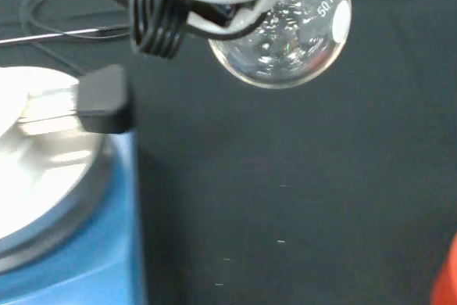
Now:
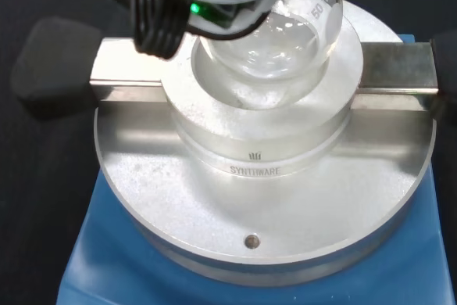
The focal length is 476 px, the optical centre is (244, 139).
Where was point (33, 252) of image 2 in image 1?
out of view
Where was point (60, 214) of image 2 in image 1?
out of view
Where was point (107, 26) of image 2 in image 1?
out of view
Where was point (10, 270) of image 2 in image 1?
out of view
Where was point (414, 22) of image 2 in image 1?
[168, 74]
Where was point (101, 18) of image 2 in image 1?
out of view
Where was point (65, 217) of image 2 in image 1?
out of view
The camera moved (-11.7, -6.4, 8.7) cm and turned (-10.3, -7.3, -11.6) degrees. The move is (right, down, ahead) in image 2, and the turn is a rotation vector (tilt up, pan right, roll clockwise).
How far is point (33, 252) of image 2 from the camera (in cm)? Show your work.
Same point in image 1: out of view, so can't triangulate
Estimated depth ≈ 26.3 cm
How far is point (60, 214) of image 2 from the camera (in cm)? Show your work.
Same point in image 1: out of view, so can't triangulate
Estimated depth ≈ 27.4 cm
